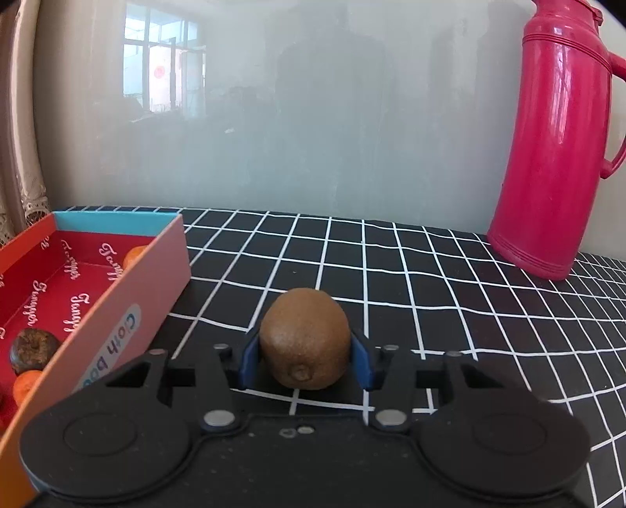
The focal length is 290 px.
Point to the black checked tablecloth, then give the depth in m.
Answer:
(411,281), 0.255 m

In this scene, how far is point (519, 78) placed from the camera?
0.850 ft

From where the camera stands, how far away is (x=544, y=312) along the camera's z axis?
0.217 metres

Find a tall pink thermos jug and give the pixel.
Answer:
(555, 148)

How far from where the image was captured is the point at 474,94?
29.1cm

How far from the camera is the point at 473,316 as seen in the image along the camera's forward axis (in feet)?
0.705

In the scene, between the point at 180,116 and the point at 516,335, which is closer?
the point at 516,335

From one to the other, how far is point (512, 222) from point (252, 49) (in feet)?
1.310

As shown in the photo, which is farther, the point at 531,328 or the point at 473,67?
the point at 473,67

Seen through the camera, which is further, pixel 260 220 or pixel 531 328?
pixel 260 220

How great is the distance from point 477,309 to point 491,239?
0.542ft

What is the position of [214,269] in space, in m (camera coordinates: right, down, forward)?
(-0.084, 0.003, 0.258)

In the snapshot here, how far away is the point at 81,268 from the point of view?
9.29 inches

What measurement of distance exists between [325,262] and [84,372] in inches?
8.72

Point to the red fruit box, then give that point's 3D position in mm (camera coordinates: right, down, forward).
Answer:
[129,297], at (-104, 18, 147)

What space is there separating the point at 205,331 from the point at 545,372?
10.27 inches

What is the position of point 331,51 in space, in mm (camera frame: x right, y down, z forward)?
(32, -271, 294)

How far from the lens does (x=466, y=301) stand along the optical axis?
0.760 feet

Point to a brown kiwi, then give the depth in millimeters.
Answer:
(305,336), 121 millimeters

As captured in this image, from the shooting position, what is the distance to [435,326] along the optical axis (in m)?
0.205

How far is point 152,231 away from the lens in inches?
8.65
